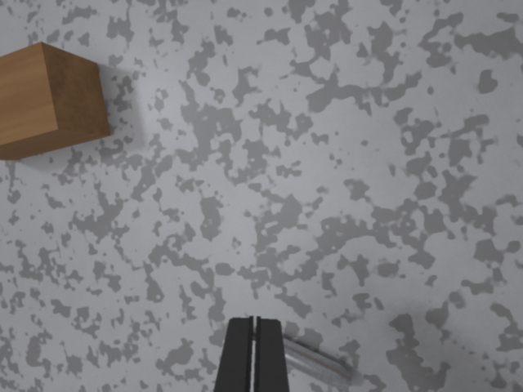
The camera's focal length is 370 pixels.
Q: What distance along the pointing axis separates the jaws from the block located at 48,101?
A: 88mm
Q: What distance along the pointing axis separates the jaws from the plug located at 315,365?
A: 23mm
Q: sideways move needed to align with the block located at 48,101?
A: 93mm to the left
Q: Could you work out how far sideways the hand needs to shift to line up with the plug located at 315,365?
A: 25mm to the right
